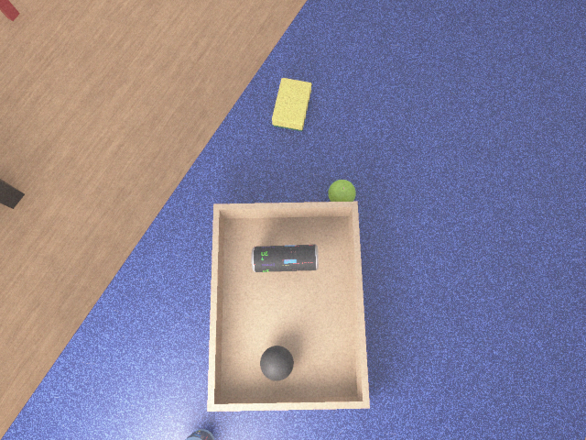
The sponge near (291,104) is it farther from camera than the can near (285,258)? (yes/no)

Yes

How much larger is the depth of point (325,159) than that of the ball near (276,363)?

18.2 cm

I want to know how far the ball near (276,363) is from the sponge near (291,104).

57.1 cm

I'm wondering how far point (325,159) is from the can near (285,258).

27.6 cm

What's the depth to point (291,284)?

93.7 cm

